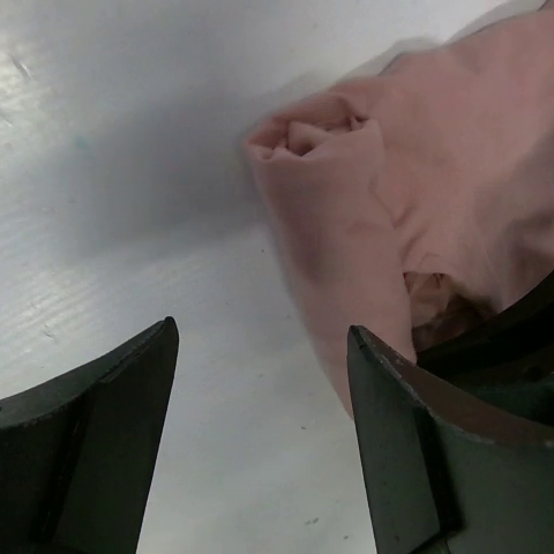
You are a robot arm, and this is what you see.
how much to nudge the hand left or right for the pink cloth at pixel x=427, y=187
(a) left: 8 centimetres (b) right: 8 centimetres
b
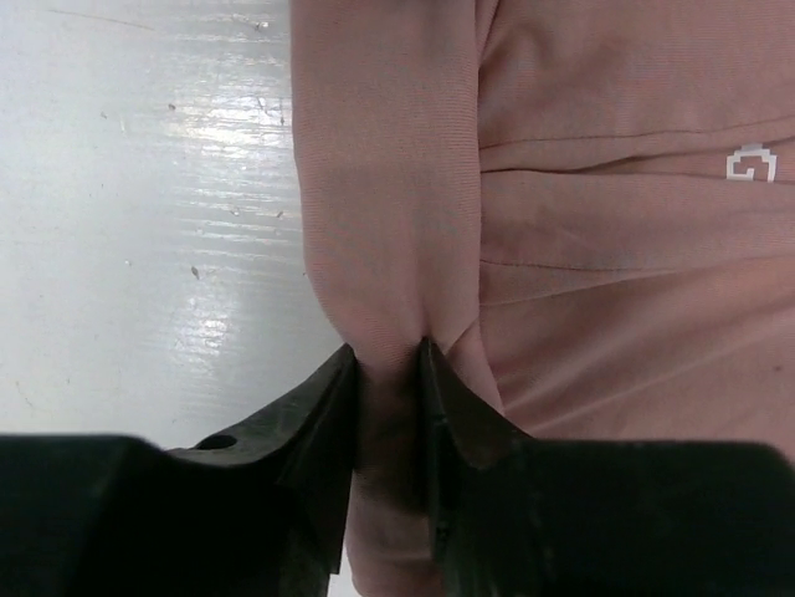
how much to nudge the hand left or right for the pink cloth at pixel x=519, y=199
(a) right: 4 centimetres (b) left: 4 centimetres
a
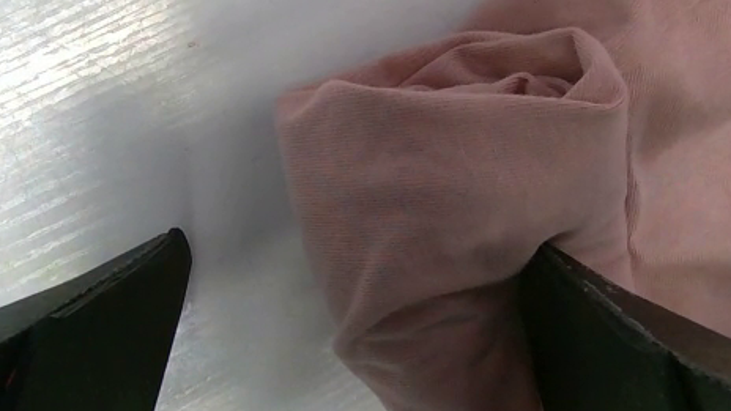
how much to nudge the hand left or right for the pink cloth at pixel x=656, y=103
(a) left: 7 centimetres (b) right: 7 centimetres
b
